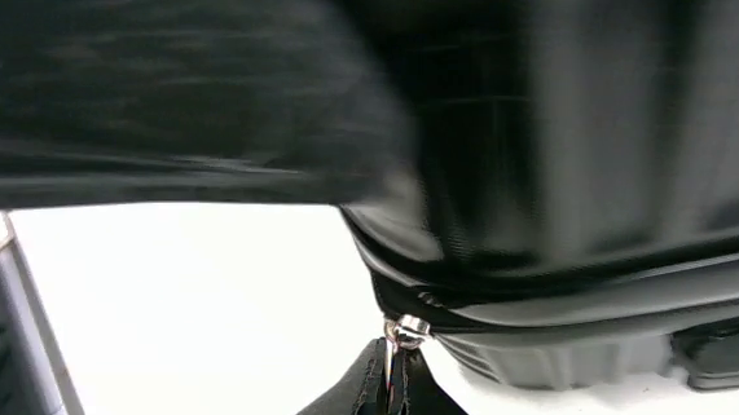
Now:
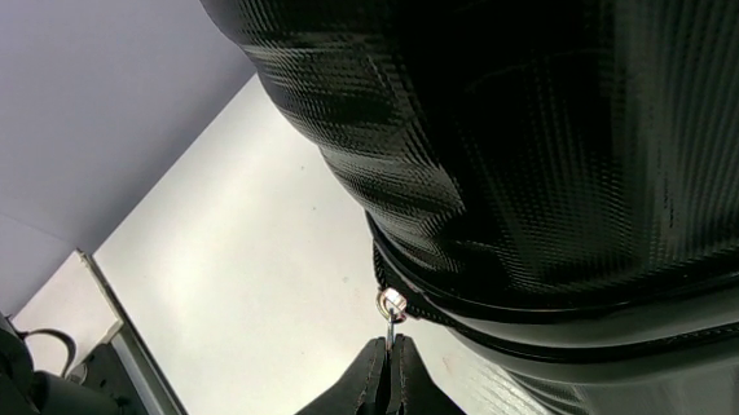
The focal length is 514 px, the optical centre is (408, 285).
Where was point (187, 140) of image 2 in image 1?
hidden
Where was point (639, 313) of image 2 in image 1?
moved
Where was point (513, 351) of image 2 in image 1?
moved
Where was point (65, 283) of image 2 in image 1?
out of view
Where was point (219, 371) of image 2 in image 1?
[90, 326]
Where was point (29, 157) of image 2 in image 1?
out of view
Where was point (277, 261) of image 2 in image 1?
[163, 220]
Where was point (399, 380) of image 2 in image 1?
on the gripper
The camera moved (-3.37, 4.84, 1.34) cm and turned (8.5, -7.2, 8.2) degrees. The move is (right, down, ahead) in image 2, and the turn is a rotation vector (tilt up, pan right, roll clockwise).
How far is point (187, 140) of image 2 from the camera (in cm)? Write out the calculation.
In image 1: hidden, so can't triangulate
Depth ≈ 57.4 cm
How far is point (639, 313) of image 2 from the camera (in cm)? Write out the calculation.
In image 1: it moved, so can't triangulate
Depth ≈ 11.0 cm
